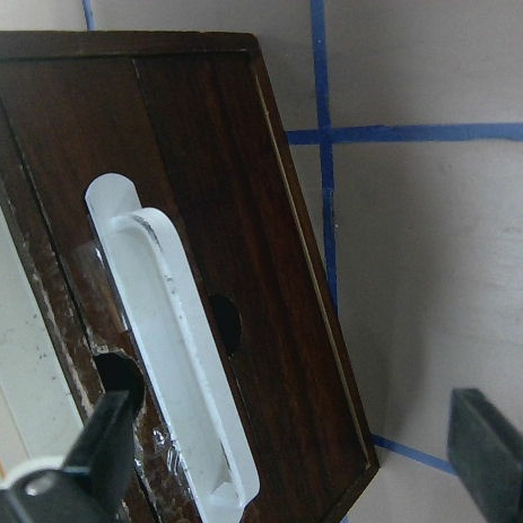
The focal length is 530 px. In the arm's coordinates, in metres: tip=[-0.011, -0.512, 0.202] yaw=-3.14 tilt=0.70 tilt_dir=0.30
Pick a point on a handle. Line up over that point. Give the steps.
Handle: pixel (141, 243)
Spot straight below the gripper: (500, 226)
Gap right in the picture ≈ -0.120 m
Gap up in the picture ≈ 0.010 m, after correcting for the viewing angle (in raw pixels, the point is below the landing spot)
Picture right, in the arm's axes = (cos(yaw), sin(yaw)) = (cos(-3.14), sin(-3.14)) = (-1.000, -0.002)
Picture up, in the arm's axes = (-sin(yaw), cos(yaw)) = (0.002, -1.000)
Move = gap right · picture right + gap up · picture up = -0.120 · (-1.000, -0.002) + 0.010 · (0.002, -1.000) = (0.120, -0.010) m
Goal = tip + move = (-0.011, -0.512) + (0.120, -0.010) = (0.109, -0.522) m
Length of the move = √(0.120² + (-0.010)²) = 0.120 m
Lined up to begin with (within 0.02 m)? 0.120 ≥ 0.02, so no
